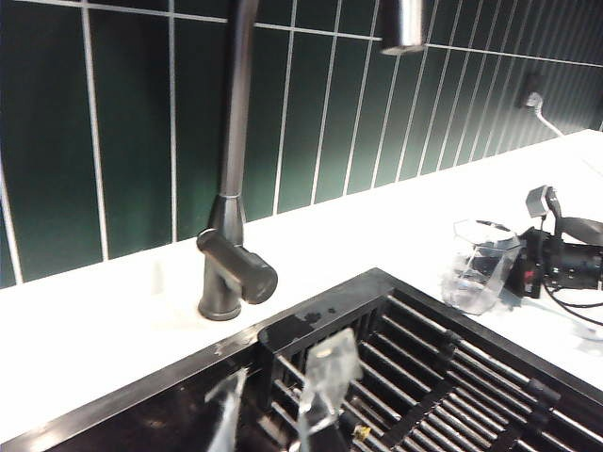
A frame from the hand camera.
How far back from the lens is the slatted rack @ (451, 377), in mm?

About 513 mm

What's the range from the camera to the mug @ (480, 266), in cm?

About 52 cm

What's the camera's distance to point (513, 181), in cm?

About 113 cm

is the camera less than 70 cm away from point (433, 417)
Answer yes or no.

Yes

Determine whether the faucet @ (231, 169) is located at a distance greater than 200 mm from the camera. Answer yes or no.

Yes

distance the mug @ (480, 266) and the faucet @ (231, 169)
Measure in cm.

About 32 cm

